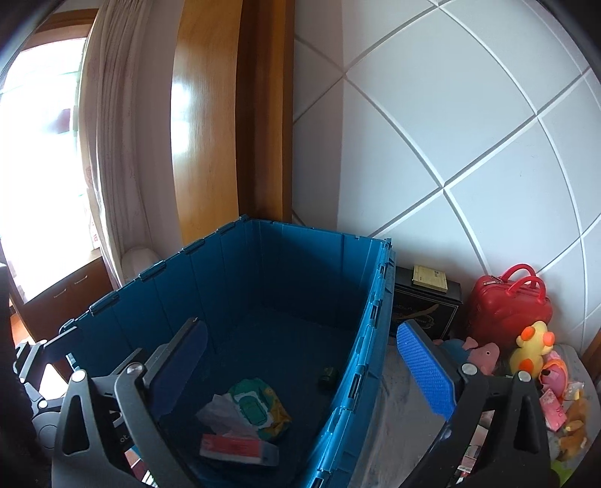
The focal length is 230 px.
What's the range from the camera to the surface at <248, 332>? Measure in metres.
0.651 meters
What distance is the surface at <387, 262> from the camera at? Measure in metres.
0.419 meters
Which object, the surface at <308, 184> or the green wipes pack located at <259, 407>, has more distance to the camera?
the surface at <308, 184>
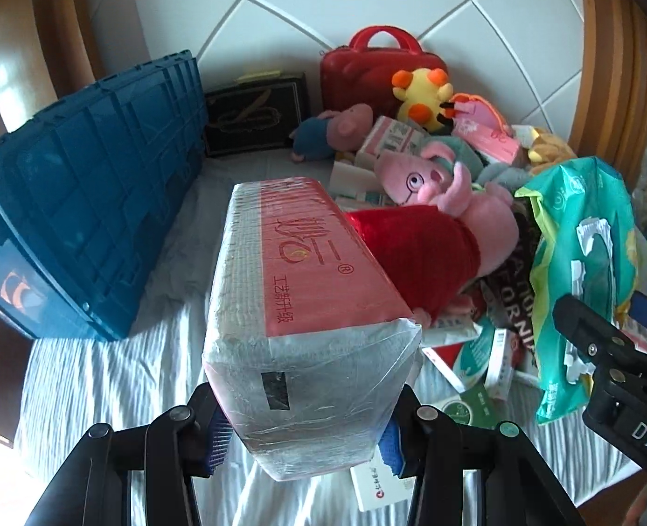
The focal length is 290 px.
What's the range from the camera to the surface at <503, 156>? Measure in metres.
0.349 meters
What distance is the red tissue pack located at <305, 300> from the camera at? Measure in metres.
0.068 meters
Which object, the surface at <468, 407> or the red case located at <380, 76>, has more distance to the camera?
the red case located at <380, 76>
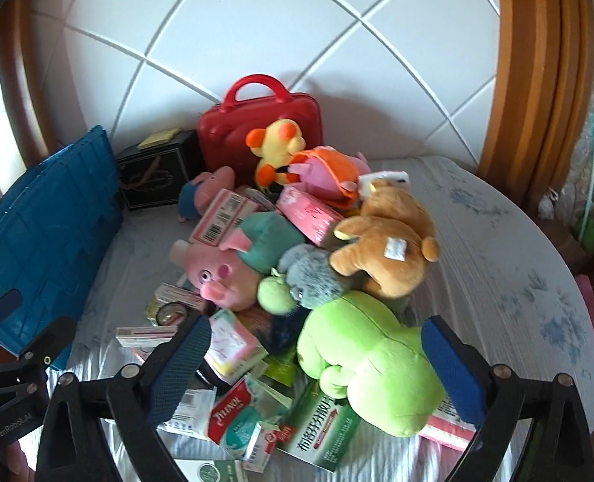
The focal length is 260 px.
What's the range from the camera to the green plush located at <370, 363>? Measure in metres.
0.240 meters
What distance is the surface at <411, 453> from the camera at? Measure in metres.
0.228 meters
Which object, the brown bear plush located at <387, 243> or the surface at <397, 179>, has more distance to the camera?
the surface at <397, 179>
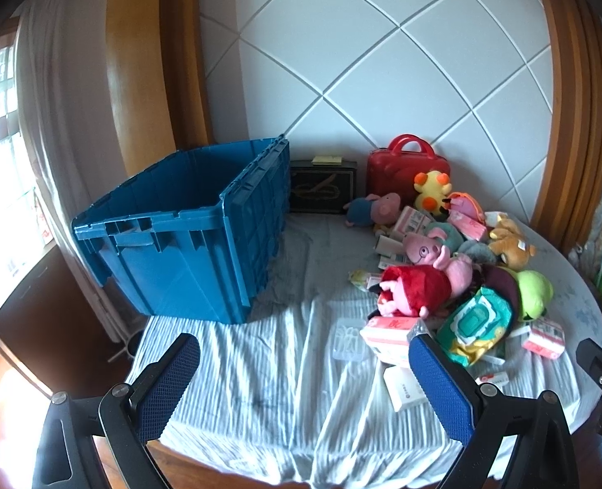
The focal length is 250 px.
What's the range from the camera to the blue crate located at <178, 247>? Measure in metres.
0.406 meters
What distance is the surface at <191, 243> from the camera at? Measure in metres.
0.377 meters
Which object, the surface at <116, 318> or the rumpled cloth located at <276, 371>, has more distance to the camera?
the surface at <116, 318>
